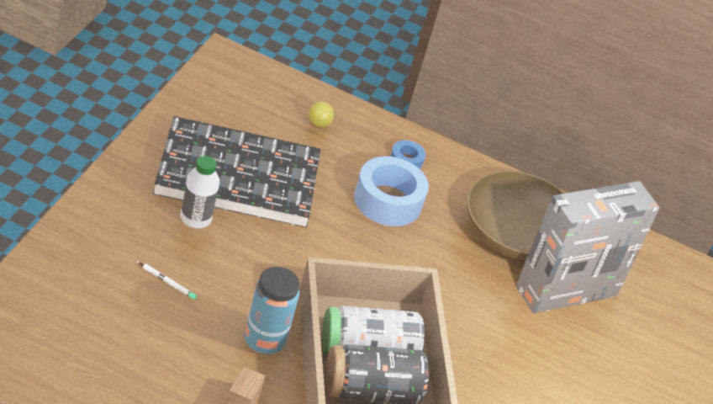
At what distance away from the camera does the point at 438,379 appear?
2.248 metres

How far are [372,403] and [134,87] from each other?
178.3cm

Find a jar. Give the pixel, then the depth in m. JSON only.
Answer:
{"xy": [372, 328], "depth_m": 2.239}

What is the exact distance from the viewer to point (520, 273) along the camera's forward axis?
249.2cm

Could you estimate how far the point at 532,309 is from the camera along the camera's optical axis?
2432mm

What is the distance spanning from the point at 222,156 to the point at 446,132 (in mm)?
1272

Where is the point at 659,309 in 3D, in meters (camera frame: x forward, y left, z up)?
(2.501, -0.490, -0.173)

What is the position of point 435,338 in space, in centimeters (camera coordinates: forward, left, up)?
(228.4, -11.7, -20.2)

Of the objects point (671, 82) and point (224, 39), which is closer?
point (224, 39)

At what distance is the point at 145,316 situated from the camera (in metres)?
2.263

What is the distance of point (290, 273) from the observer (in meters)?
2.204

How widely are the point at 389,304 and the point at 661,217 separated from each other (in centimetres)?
138.5

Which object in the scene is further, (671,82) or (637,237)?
(671,82)

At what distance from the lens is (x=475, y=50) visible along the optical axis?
352.9 centimetres

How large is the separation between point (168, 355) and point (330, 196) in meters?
0.448

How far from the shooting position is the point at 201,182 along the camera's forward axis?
2.354m

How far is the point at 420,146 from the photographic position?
2.638 m

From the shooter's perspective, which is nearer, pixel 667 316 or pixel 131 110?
pixel 667 316
